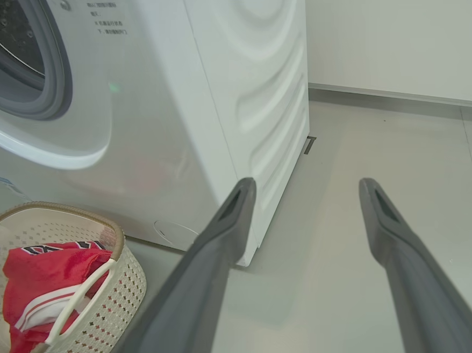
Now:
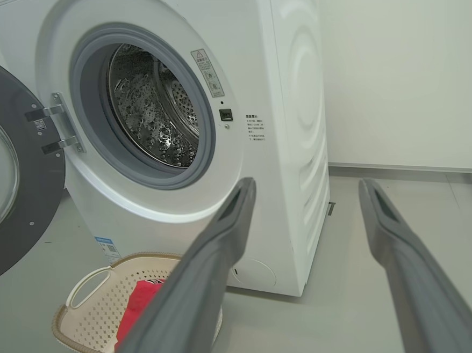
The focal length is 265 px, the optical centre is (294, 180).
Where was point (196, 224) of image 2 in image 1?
[90, 172]
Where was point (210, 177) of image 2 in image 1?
[81, 104]
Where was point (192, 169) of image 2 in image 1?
[49, 89]
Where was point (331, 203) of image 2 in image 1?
[310, 137]
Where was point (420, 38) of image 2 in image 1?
out of view
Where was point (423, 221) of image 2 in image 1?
[422, 170]
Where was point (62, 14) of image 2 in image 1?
out of view
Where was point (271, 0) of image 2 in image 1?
out of view
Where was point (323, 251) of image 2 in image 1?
[289, 203]
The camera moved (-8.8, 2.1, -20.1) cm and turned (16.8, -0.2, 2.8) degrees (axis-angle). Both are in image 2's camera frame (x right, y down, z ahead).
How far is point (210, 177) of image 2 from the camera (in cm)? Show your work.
Match in image 1: (81, 104)
Lens distortion: small
Without the rotation = (81, 104) rotated by (-16.8, 0.2, -2.8) degrees = (88, 194)
Shift in x = 88 - 210 = -122 px
Pixels from centre = 88 - 294 = -206 px
Depth = (focal length * move right - pixels from centre * move ahead) / shift = (265 * (-8.8) - (-206) * (-20.1)) / (-122) = (-2332 - 4140.6) / (-122) = -6472.6 / (-122) = 53.1 cm
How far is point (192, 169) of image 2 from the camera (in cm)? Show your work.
Match in image 1: (49, 89)
Lens distortion: too large to triangulate
Depth by eye: about 51.6 cm
